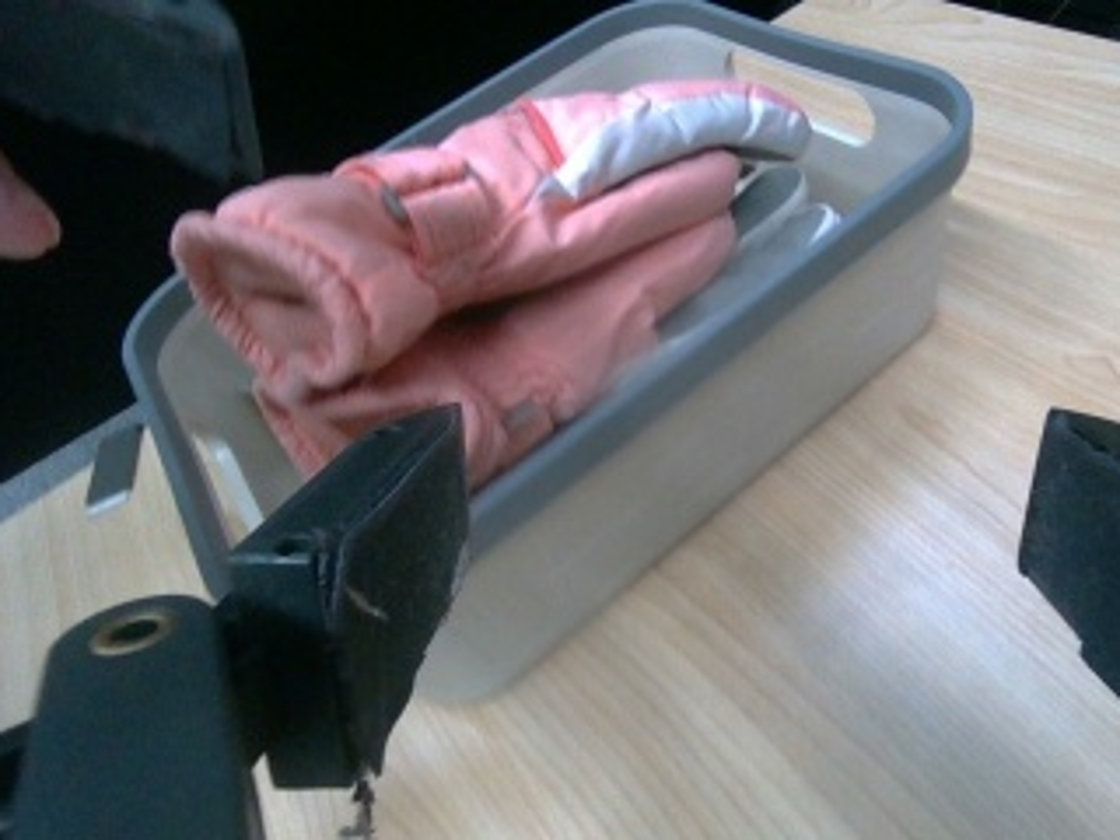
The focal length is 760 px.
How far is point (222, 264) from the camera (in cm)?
18.7
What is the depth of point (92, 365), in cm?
112.5
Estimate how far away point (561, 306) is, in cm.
23.2
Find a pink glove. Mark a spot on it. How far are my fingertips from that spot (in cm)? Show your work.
Where the fingertips would meet: pixel (730, 477), depth ≈ 11.2 cm
Pink glove: pixel (330, 264), depth ≈ 17.4 cm
Ahead = object depth - fingertip depth = 17.4 - 11.2 = 6.2 cm
Right of the fingertips ≈ -8.7 cm
Down from the fingertips ≈ -4.4 cm
Straight-line distance = sqrt(ahead^2 + right^2 + down^2) = sqrt(6.2^2 + (-8.7)^2 + (-4.4)^2) = 11.6 cm
